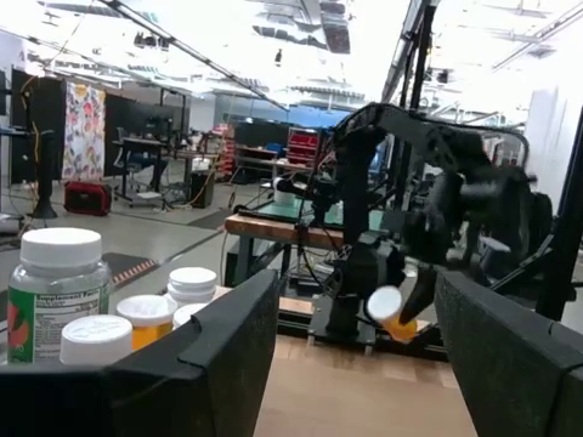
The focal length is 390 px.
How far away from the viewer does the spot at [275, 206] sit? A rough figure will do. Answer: It's roughly 7 feet from the lens.
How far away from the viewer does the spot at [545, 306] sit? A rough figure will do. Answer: It's roughly 2 feet from the lens.
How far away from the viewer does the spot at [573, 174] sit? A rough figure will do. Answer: It's roughly 2 feet from the lens.
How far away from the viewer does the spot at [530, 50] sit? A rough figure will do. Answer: It's roughly 15 feet from the lens.
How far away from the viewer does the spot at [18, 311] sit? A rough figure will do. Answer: It's roughly 1 foot from the lens.
